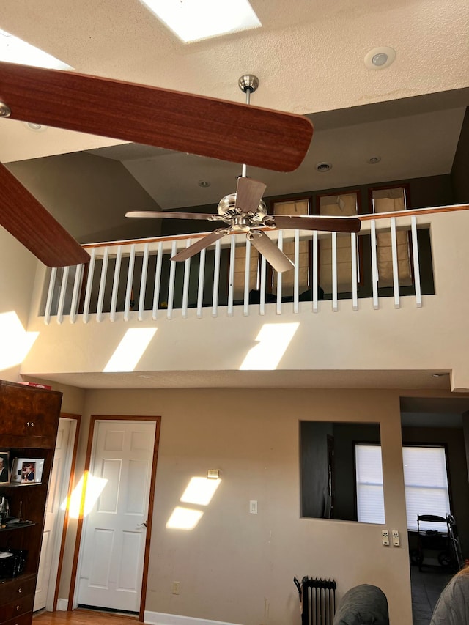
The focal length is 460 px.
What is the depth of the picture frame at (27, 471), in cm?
416.0
